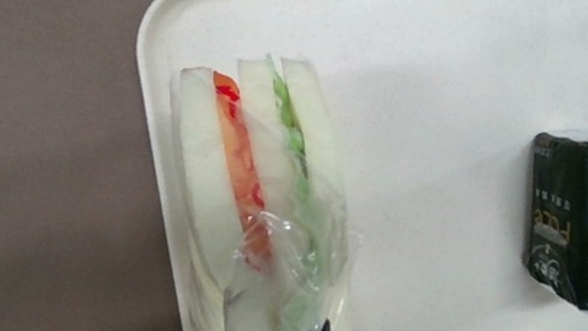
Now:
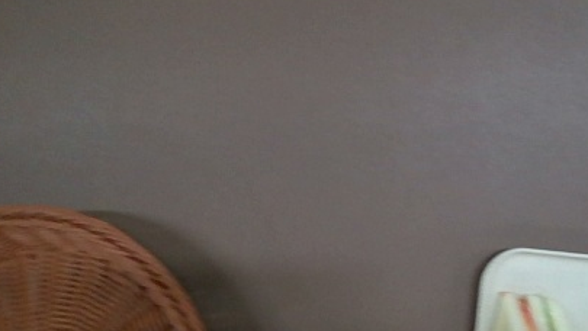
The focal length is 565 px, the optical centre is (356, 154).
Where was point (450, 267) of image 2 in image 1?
[84, 47]
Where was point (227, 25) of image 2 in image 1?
out of view
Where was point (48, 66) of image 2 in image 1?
out of view
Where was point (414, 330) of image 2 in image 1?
[50, 173]
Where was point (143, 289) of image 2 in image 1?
out of view
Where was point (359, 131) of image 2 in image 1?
out of view
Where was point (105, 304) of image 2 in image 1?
out of view
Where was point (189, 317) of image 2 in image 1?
out of view
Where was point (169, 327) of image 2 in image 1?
out of view
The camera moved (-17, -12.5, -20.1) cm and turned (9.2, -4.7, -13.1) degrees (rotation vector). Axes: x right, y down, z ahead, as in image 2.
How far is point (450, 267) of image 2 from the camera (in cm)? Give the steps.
In image 1: (84, 47)
Lens distortion: small
Corrected for the turn = (84, 47) rotated by (-9.2, 4.7, 13.1) degrees = (164, 90)
Parallax in x = 164 - 450 = -286 px
Pixels from centre = 164 - 356 = -192 px
Depth = (focal length × move right - pixels from centre × move ahead) / parallax = (565 × (-17) - (-192) × (-20.1)) / (-286) = (-9605 - 3859.2) / (-286) = -13464.2 / (-286) = 47.1 cm
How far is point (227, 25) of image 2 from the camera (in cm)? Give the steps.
In image 1: out of view, so can't triangulate
Depth ≈ 47.2 cm
